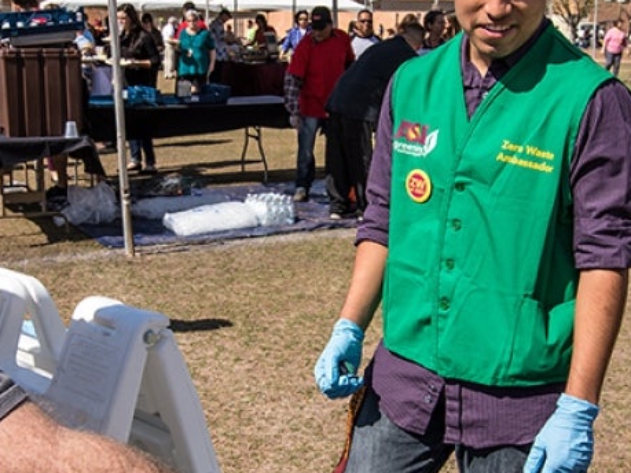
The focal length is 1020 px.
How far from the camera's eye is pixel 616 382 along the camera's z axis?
5398 mm

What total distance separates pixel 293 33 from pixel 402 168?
65.0 feet

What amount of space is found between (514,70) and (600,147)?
0.26m

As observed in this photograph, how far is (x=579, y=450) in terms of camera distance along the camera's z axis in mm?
2034

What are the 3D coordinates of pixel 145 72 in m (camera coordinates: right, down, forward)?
(-2.37, -2.26, 14.14)

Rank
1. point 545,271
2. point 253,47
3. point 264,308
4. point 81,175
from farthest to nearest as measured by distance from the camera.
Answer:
point 253,47 > point 81,175 > point 264,308 > point 545,271

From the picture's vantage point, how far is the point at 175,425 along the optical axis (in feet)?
6.09

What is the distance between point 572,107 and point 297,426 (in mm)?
2857

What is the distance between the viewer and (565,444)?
204 centimetres

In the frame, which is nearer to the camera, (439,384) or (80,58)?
(439,384)

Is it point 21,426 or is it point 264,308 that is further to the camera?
point 264,308

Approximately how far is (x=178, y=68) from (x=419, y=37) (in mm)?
11142

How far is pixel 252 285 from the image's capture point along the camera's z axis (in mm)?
7231

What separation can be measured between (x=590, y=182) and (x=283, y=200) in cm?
745

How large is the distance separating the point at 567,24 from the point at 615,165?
47.0 m

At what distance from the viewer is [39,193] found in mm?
9428

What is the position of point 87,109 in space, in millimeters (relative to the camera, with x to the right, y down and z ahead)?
(-2265, -1253, 10043)

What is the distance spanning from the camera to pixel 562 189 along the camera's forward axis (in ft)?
7.09

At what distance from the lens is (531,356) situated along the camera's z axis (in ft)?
7.11

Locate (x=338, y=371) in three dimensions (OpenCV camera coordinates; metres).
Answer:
(0.05, 0.33, 2.45)

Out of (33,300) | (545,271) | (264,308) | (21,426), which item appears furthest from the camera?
(264,308)

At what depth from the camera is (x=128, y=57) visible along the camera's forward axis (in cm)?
1510

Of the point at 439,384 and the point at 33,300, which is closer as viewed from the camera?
the point at 33,300
